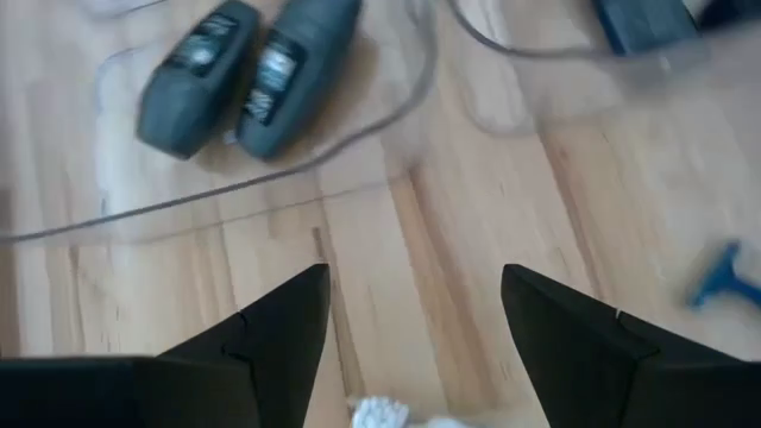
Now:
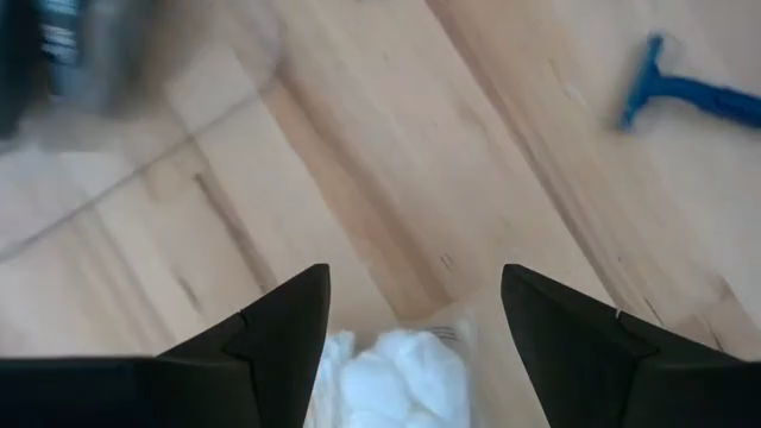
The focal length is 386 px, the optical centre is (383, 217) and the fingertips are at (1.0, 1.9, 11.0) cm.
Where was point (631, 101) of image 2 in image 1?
[703, 287]
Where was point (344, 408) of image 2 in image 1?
out of view
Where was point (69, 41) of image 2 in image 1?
[268, 106]
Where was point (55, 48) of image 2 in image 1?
[256, 108]
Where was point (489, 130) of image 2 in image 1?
[572, 271]
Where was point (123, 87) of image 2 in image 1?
[285, 144]
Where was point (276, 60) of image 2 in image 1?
[411, 161]
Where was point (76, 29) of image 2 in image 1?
[277, 98]
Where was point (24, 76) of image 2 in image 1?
[219, 118]
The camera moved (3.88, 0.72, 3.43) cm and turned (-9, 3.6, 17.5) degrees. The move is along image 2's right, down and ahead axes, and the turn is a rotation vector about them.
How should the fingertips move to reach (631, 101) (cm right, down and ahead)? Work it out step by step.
Match in image 1: (703, 287)
Lens distortion: small
Corrected for the turn = (703, 287) rotated by (9, -3.6, -17.5) degrees = (662, 134)
Parallax in y = 134 - 101 = 33 px
Pixels from centre = 134 - 217 = -83 px
Depth = (focal length · move down - pixels from centre · move ahead) / parallax = (386 · 0.72 - (-83) · 3.43) / 33 = (277.92 - (-284.69)) / 33 = 562.61 / 33 = 17.0 cm
Right of the camera = (x - centre x) · depth / focal length = (631 - 383) · 17.0 / 386 = 10.9 cm
Down from the camera = (y - centre y) · depth / focal length = (101 - 217) · 17.0 / 386 = -5.1 cm
Offset = (right, down, depth) - fingertips = (10.9, -5.1, 17.0) - (1.0, 1.9, 11.0) = (9.9, -7.0, 6.0) cm
Would closing now pinch that exact spot? no
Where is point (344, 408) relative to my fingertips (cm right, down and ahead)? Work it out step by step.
Match in image 1: out of view, so can't triangulate
Depth by eye ≈ 16.9 cm
Right of the camera = (x - centre x) · depth / focal length = (344 - 383) · 16.9 / 386 = -1.7 cm
Down from the camera = (y - centre y) · depth / focal length = (408 - 217) · 16.9 / 386 = 8.4 cm
Offset = (right, down, depth) - fingertips = (-1.7, 8.4, 16.9) - (1.0, 1.9, 11.0) = (-2.7, 6.5, 5.9) cm
Would closing now pinch that exact spot? no
